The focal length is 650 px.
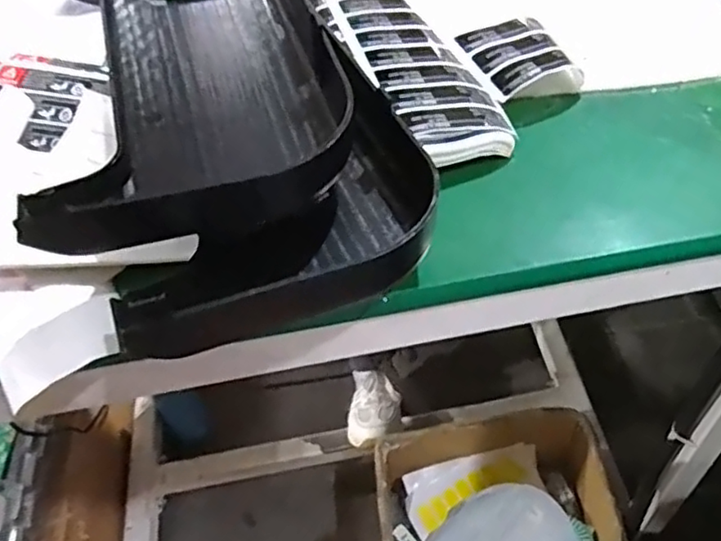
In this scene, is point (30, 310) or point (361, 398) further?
point (361, 398)

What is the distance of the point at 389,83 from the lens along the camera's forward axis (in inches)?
18.81

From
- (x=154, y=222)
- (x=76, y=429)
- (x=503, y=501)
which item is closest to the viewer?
(x=154, y=222)

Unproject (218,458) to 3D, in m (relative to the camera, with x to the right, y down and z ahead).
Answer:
(-0.241, 0.327, 1.123)

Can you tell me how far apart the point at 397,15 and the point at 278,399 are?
1.27 meters

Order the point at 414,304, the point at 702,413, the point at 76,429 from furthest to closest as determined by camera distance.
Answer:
the point at 76,429, the point at 702,413, the point at 414,304

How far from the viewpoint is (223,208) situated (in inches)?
14.28

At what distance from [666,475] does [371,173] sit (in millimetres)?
557

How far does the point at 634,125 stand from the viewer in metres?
0.48

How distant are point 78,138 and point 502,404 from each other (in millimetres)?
801

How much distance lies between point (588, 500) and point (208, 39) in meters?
0.91

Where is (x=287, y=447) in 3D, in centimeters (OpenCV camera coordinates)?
(-12.6, 31.4, 113.8)

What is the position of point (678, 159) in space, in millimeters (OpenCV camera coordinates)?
(231, -80, 453)

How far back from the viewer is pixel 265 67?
0.48 m

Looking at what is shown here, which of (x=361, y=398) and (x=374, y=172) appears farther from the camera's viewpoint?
(x=361, y=398)

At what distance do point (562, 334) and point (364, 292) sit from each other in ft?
3.22

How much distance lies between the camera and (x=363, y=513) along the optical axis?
117.6cm

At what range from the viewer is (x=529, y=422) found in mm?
993

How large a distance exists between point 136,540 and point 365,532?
38.5 cm

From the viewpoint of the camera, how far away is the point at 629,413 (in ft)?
3.67

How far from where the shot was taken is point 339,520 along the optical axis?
1.18 m

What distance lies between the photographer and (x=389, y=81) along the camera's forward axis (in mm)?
482

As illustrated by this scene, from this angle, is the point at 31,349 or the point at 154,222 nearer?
the point at 154,222
